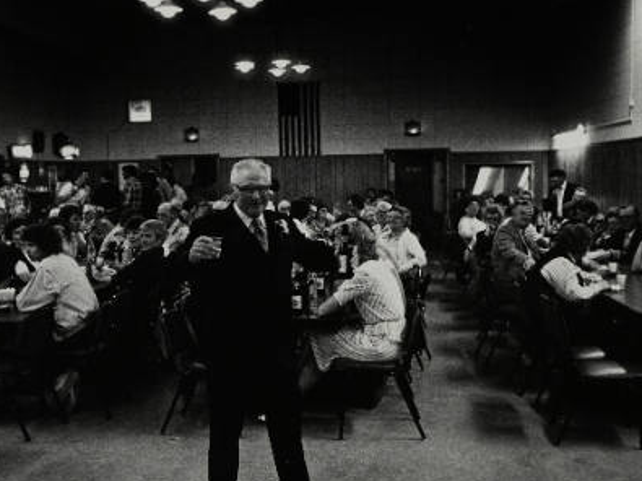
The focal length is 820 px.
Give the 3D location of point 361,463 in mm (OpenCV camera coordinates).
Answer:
(230, 1275, 4649)

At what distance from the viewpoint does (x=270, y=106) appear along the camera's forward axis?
18102mm

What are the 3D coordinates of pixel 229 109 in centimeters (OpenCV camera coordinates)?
(-202, -289, 1809)

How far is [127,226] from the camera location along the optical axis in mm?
8525

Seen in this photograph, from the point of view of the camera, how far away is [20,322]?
196 inches

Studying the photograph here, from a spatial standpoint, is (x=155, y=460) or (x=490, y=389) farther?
(x=490, y=389)

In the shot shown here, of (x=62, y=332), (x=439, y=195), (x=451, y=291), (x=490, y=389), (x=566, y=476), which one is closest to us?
(x=566, y=476)

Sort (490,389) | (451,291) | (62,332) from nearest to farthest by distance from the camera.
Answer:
1. (62,332)
2. (490,389)
3. (451,291)

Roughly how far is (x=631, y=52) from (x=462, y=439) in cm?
845

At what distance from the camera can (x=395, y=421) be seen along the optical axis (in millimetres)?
5469

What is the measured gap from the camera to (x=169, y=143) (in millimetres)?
18194

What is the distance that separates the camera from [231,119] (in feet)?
59.3

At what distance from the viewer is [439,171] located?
17.9 meters

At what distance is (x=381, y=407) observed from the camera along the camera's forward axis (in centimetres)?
579

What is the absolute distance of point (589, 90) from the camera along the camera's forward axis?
46.2 ft

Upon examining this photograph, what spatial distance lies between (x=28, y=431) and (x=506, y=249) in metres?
4.32

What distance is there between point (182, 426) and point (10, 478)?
4.07 feet

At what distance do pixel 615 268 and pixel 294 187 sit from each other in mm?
11487

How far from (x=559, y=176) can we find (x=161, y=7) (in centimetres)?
709

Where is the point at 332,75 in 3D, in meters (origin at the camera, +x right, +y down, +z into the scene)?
(0.23, -3.58, 17.90)

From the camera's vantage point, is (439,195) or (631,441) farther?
(439,195)

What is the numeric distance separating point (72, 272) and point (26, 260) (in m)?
1.74
